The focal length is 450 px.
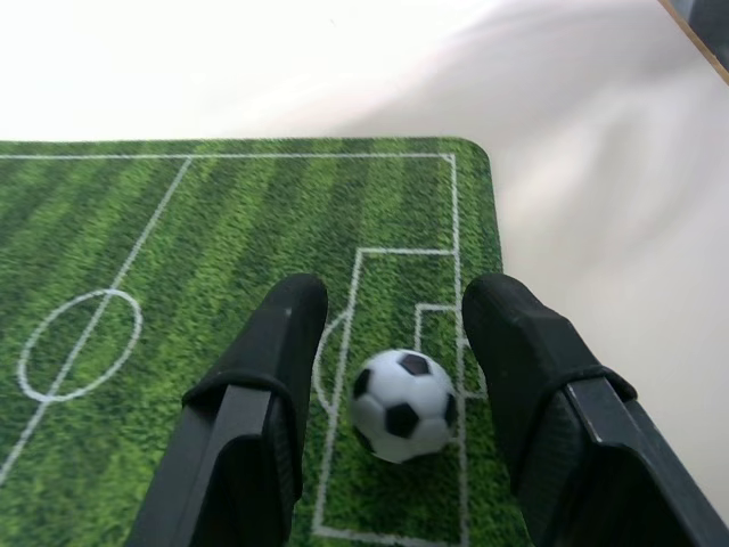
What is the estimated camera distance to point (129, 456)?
0.383 feet

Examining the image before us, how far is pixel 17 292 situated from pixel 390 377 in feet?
0.498

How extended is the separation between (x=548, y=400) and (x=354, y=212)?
4.58 inches

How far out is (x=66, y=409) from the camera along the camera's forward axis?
12.9 cm

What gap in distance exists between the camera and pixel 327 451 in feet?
0.350

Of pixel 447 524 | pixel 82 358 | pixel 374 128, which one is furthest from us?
pixel 374 128

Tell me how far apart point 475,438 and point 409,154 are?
0.125 meters

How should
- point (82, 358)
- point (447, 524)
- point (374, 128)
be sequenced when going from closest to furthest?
point (447, 524) → point (82, 358) → point (374, 128)

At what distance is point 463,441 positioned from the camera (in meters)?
0.103

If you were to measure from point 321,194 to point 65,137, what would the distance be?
14.6 centimetres

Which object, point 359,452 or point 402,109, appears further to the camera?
point 402,109

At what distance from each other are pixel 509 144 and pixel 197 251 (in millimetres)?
134

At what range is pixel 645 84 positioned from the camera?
210 mm

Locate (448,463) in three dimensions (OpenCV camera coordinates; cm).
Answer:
(1.9, 4.2, 10.1)

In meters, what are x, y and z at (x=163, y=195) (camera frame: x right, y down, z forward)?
(-0.086, -0.034, 0.192)

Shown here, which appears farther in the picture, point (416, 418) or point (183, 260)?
point (183, 260)

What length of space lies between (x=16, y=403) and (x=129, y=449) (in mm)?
45

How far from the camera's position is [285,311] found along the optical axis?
0.085 m

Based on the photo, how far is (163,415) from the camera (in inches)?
4.86

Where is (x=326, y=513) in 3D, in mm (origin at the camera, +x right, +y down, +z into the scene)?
(-8, 52, 98)

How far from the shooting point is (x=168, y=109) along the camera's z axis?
0.777 ft

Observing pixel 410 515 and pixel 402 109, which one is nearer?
pixel 410 515

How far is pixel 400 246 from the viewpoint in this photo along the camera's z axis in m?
0.156
